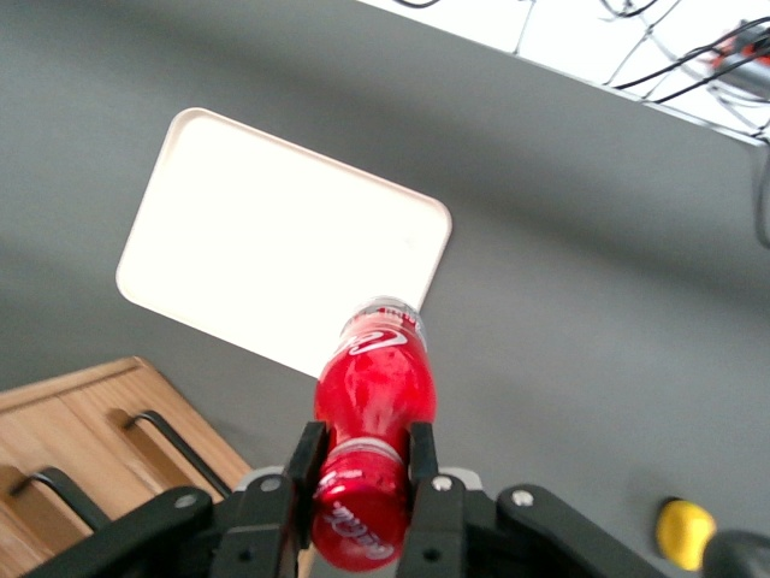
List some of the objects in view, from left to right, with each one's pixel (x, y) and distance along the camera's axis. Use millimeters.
wooden drawer cabinet: [80, 425], 438 mm
white tray: [266, 245], 600 mm
yellow object: [683, 529], 565 mm

